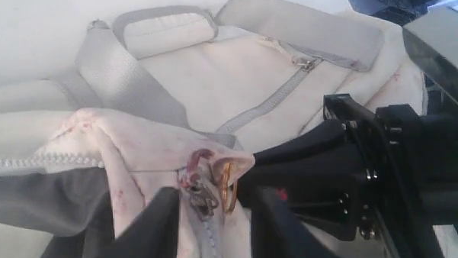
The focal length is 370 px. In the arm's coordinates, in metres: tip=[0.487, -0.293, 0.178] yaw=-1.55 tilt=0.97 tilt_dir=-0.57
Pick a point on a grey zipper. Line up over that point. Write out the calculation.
Grey zipper: pixel (248, 115)
Going straight down, the gripper lands at: (57, 236)
Offset right in the picture ≈ 0.115 m
Offset up in the picture ≈ 0.092 m
Picture right, in the arm's axes = (cos(yaw), sin(yaw)) = (cos(-1.55), sin(-1.55)) = (0.021, -1.000)
Picture up, in the arm's axes = (-sin(yaw), cos(yaw)) = (1.000, 0.021)
Move = offset right · picture right + offset up · picture up = 0.115 · (0.021, -1.000) + 0.092 · (1.000, 0.021) = (0.094, -0.113) m
Target = tip + move = (0.487, -0.293) + (0.094, -0.113) = (0.581, -0.406) m
Length of the move = √(0.094² + (-0.113)²) = 0.147 m
Already lined up (within 0.02 m)? 0.147 ≥ 0.02, so no
